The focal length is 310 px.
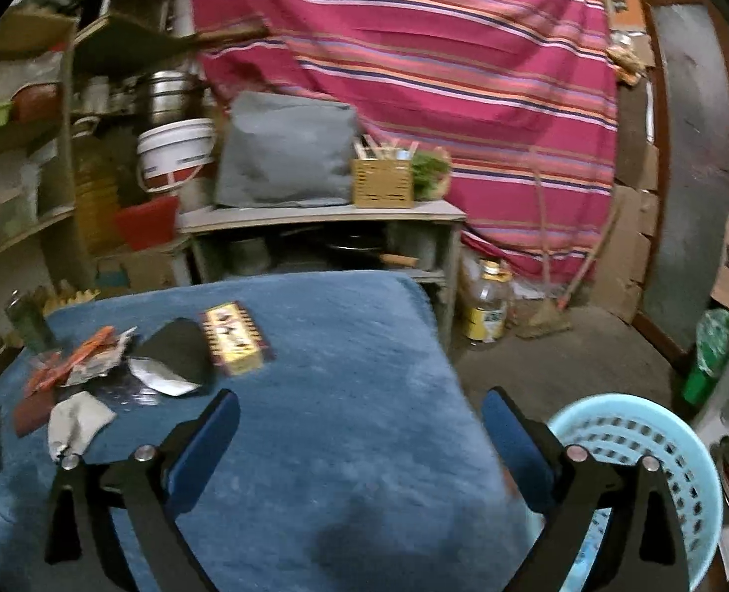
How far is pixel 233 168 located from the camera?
0.85m

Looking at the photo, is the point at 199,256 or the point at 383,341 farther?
the point at 199,256

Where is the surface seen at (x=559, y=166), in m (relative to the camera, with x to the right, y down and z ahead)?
(0.860, -0.572, 1.059)

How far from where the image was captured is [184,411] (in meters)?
0.24

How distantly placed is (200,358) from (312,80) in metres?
1.04

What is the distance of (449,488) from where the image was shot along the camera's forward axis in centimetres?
17.4

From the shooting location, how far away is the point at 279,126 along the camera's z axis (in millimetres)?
718

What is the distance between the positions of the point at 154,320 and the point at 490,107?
1.24 metres

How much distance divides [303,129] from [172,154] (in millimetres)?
458

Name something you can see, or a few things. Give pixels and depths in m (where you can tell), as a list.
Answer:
- shelves (20, 183)
- blue counter (359, 535): 0.147 m

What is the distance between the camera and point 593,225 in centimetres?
116.1

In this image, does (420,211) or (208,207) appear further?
(208,207)

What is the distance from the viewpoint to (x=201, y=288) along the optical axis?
17.41 inches

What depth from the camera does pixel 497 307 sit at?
1.05 meters

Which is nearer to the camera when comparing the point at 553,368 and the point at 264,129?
the point at 264,129

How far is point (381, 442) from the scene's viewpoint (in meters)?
0.21

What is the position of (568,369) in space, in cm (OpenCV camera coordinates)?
(77.7, 27.7, 95.4)

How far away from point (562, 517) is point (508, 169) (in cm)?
131.0
